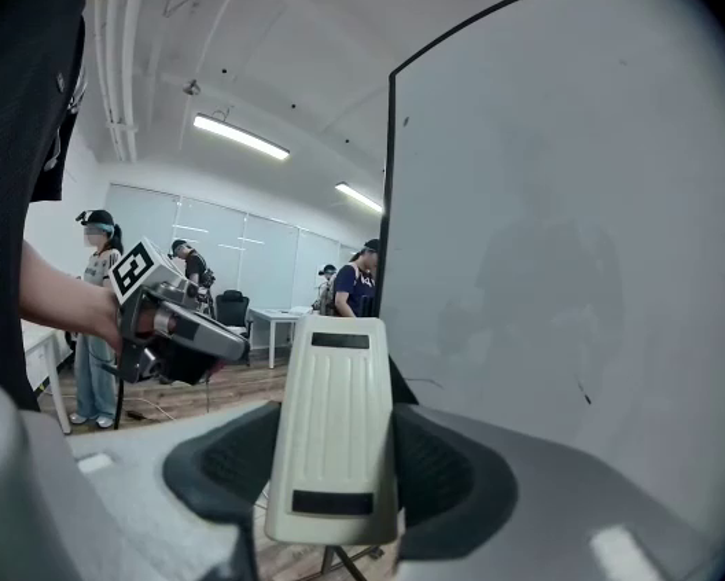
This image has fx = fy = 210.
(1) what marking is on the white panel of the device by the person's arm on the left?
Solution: a black and white square fiducial-style marker
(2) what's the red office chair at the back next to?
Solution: The office chair at the back is black, not red, and it's next to a white table.
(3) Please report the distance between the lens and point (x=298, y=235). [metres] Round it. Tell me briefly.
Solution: 4.5 m or so.
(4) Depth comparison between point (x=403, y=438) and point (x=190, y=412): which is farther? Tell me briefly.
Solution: Point (x=190, y=412).
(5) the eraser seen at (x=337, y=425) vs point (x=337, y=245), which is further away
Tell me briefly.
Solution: Farther: point (x=337, y=245)
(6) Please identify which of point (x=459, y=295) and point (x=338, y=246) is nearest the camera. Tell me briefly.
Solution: Should be point (x=459, y=295).
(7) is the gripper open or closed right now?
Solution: closed on a cream-colored object
